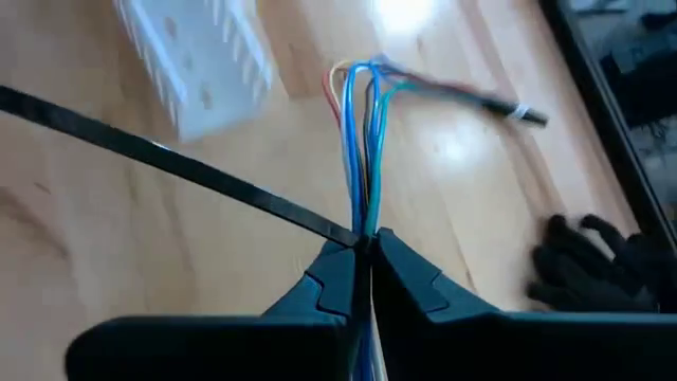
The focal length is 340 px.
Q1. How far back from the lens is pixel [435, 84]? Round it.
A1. 11 in.

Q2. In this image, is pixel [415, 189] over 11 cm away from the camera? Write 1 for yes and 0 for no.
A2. 1

